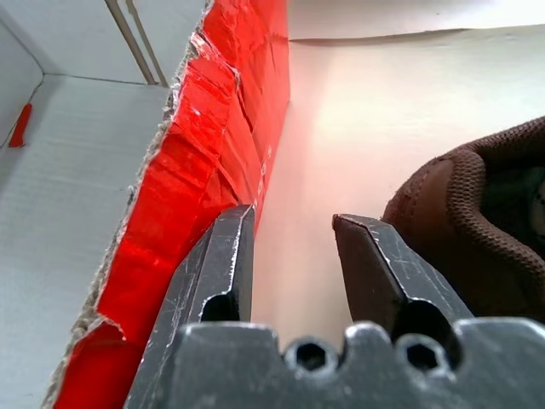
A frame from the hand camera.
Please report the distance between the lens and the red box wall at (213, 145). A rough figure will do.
9 centimetres

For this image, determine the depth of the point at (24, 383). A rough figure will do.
15 centimetres

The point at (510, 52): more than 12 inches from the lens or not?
No

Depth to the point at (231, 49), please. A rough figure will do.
10 centimetres

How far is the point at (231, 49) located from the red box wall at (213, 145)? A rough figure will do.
3 centimetres

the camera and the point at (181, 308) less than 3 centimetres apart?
No

